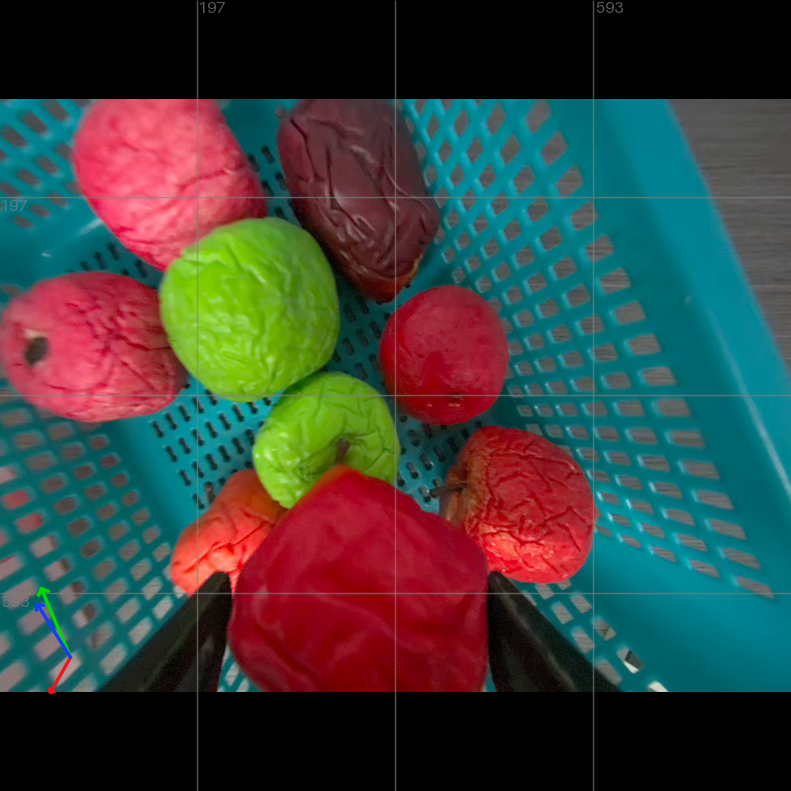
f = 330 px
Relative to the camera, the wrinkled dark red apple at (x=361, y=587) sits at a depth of 7 centimetres.
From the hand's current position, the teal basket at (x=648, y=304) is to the right.
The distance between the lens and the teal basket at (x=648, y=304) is 9 centimetres.
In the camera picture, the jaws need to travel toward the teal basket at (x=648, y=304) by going up.
